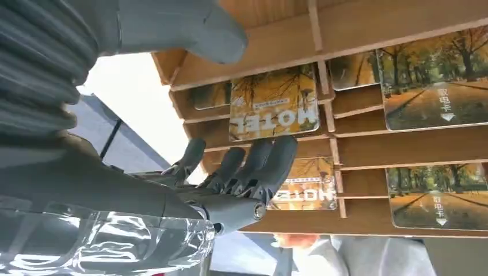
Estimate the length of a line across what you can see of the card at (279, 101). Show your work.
Actual size ≈ 5.4 cm
Opposite edges: (231, 108), (316, 97)
Size in pixels = √((316 − 231)² + (108 − 97)²) = 86 px
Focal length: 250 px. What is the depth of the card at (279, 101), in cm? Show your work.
Distance = focal length × actual size ÷ size in pixels = 250 × 5.4 ÷ 86 = 15.7 cm
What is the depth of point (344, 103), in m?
0.15
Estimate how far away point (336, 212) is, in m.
0.20
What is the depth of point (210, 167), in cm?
20.7
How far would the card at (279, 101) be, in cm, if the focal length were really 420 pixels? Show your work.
Distance = focal length × actual size ÷ size in pixels = 420 × 5.4 ÷ 86 = 26.4 cm
